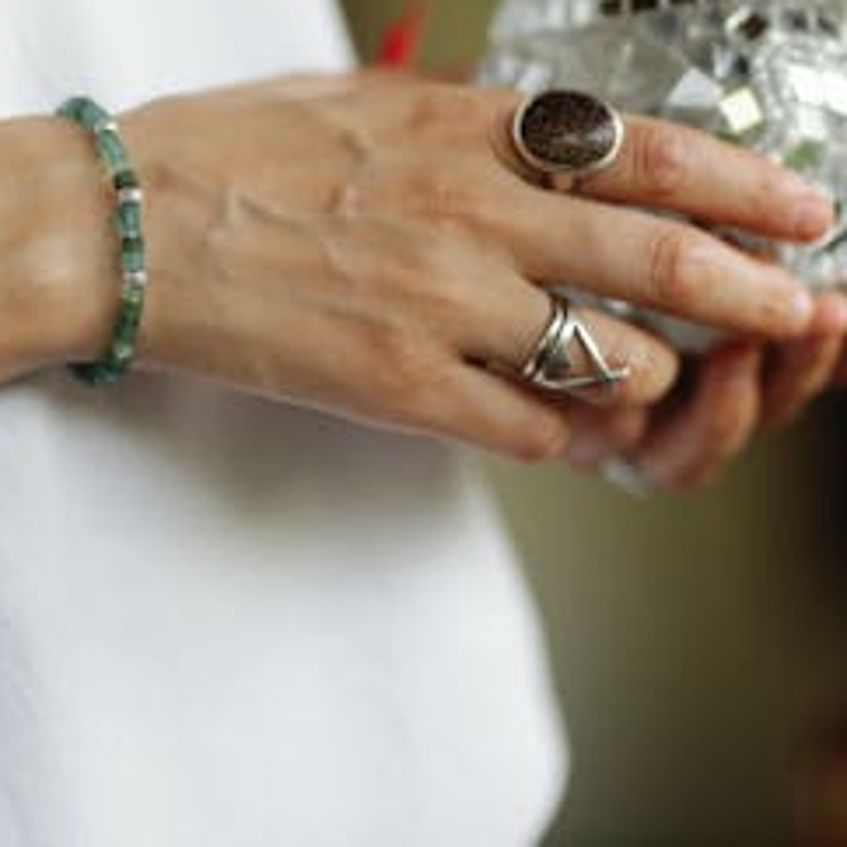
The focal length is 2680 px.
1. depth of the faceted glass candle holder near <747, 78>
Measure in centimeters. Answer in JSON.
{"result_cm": 62.5}
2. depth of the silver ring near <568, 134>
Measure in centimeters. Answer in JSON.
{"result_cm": 60.6}
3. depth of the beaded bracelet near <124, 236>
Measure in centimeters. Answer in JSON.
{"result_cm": 59.0}
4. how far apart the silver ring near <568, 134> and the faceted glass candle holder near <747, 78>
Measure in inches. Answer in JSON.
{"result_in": 2.0}
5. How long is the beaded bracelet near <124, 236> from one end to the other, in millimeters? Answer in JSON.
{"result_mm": 61}
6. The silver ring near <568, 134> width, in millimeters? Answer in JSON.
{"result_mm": 22}
